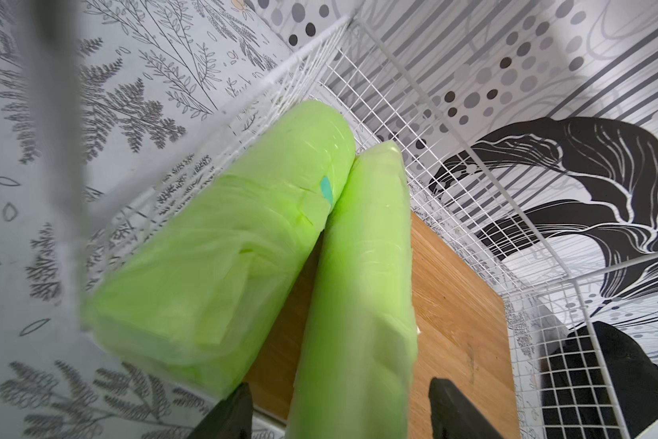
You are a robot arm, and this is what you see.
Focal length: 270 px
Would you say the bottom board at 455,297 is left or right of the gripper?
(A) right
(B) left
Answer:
A
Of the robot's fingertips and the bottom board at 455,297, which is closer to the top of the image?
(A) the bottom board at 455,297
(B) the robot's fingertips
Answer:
A
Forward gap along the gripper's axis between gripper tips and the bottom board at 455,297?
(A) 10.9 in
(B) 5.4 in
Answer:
B
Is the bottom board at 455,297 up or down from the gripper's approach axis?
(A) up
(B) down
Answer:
B
